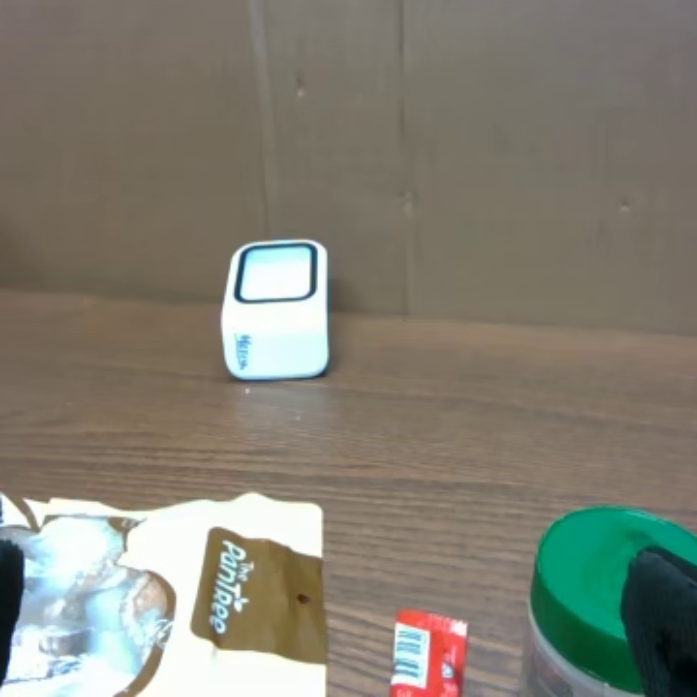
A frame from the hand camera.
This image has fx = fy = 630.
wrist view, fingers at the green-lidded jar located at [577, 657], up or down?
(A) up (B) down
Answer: B
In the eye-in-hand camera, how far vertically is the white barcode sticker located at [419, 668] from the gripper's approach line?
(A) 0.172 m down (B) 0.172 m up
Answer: A
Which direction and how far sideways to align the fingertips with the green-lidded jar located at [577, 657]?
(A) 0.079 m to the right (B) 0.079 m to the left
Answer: A
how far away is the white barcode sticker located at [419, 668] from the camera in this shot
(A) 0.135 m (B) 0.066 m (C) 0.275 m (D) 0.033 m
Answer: C
